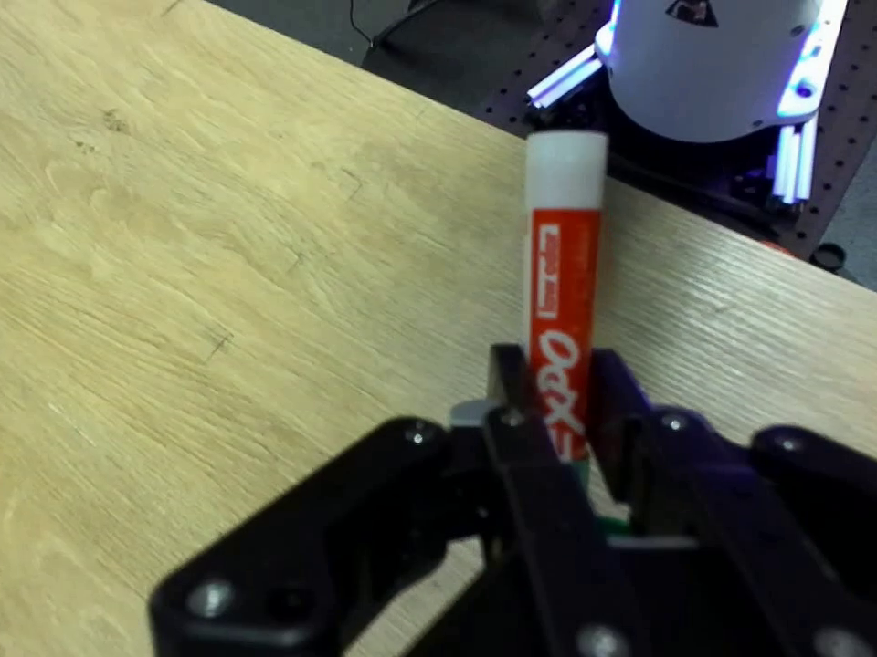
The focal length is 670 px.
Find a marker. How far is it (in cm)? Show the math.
Position in the image: (564, 151)
Endpoints: (524, 294), (593, 298)
Size in the image = √((593 - 524)² + (298 - 294)²) = 69 px
Actual size ≈ 1.6 cm
Distance = focal length × actual size / size in the image = 670 × 1.6 / 69 = 15.5 cm
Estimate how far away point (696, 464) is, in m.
0.109
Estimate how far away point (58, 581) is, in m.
0.336
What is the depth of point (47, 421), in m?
0.372
